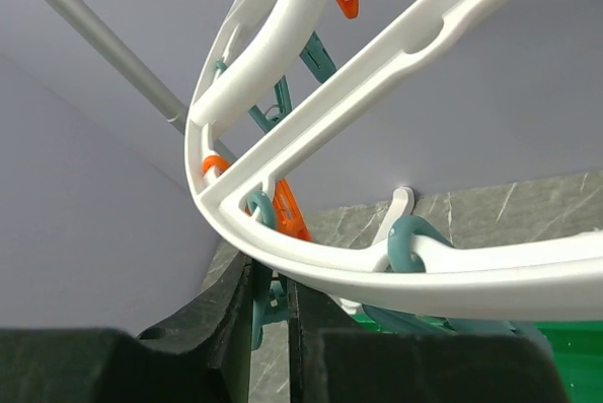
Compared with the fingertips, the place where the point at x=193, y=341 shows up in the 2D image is lower.
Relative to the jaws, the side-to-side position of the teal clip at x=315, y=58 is 1.9 cm to the right.
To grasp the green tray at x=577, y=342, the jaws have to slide right.
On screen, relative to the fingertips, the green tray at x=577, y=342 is lower.
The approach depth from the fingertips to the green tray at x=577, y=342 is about 6.7 cm.
